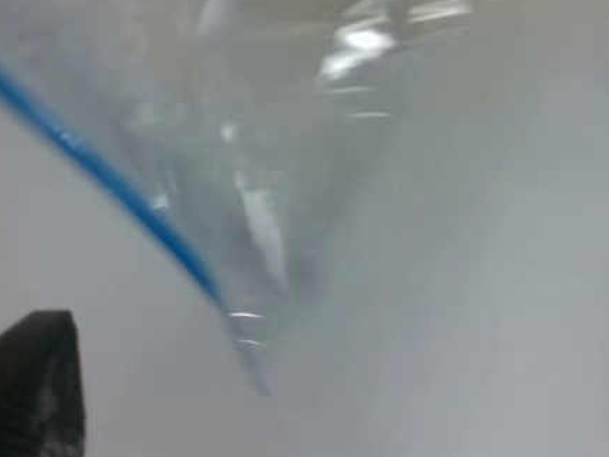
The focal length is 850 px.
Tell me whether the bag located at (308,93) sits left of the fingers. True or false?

true

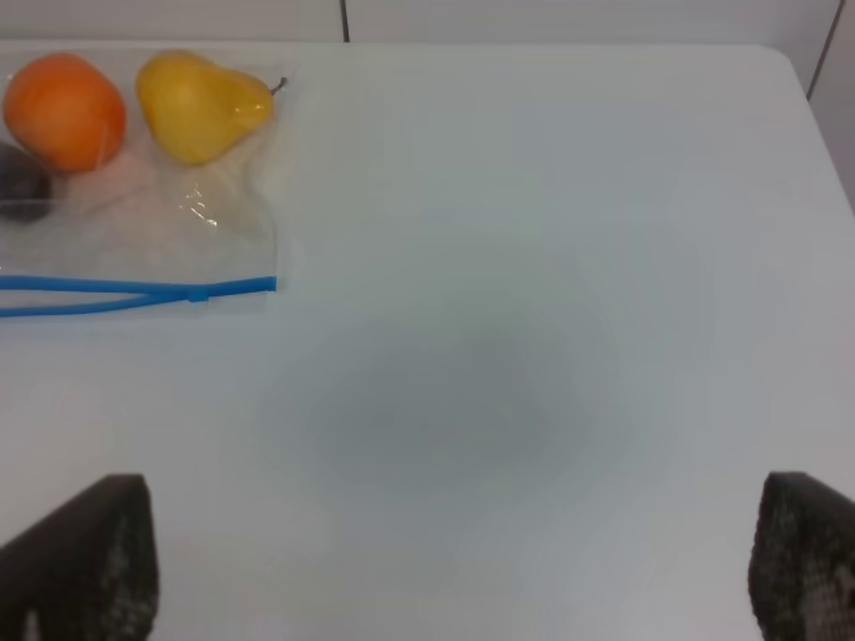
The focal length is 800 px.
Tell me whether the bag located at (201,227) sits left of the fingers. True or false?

true

